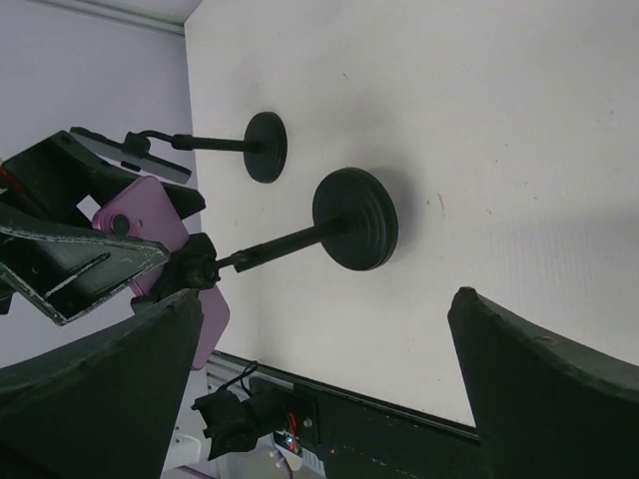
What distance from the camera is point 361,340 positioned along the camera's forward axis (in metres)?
0.549

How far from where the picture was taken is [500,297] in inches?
15.47

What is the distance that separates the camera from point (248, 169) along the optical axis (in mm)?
724

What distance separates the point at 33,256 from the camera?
271 millimetres

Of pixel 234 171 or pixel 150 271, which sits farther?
pixel 234 171

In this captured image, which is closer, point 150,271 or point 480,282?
point 150,271

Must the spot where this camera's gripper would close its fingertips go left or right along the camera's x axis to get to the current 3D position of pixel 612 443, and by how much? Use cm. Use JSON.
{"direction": "right", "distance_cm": 4.2}

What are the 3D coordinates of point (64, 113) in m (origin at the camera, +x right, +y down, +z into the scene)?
(-0.488, -0.242, 0.837)

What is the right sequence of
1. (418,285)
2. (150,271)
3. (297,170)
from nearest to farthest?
(150,271) < (418,285) < (297,170)

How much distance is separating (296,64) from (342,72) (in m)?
0.110

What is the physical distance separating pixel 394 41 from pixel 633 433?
48.3cm

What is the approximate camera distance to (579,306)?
339 millimetres

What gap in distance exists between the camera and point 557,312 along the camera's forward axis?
1.157 ft

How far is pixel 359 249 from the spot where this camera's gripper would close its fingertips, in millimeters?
301

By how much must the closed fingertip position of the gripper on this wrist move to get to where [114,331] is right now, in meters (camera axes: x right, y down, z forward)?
(-0.052, 0.003, -0.046)

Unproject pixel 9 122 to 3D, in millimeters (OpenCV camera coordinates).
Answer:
(-559, -212, 790)

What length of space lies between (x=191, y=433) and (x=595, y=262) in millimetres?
551

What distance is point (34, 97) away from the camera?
0.811 m

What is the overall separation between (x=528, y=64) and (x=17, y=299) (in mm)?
862

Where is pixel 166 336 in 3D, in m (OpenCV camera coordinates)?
(-0.041, 0.026, 0.115)

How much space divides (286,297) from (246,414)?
0.616 feet

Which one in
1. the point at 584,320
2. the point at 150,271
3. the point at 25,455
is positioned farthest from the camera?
the point at 584,320

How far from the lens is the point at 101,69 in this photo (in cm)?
87.1

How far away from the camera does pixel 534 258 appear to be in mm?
366

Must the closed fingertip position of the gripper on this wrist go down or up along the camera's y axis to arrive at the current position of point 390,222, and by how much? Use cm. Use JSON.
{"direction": "up", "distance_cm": 3.6}

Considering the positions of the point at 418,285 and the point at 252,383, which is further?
the point at 252,383

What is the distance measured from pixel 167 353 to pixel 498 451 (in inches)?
3.55
